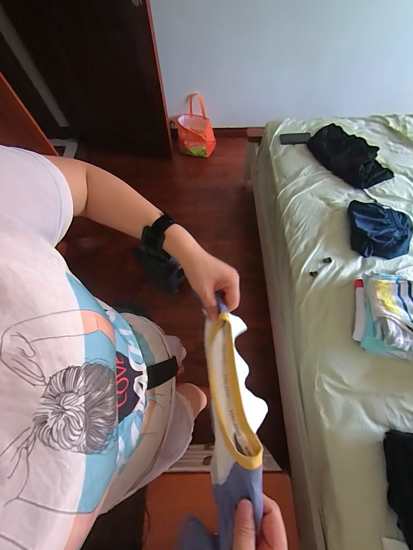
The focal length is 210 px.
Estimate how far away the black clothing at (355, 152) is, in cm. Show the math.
Endpoints: (316, 132), (388, 180)
Real size ≈ 39.9 cm
Size in the image = √((388 - 316)² + (180 - 132)²) = 87 px
Distance from the camera = focal length · real size / size in the image = 210 · 39.9 / 87 = 96.3 cm
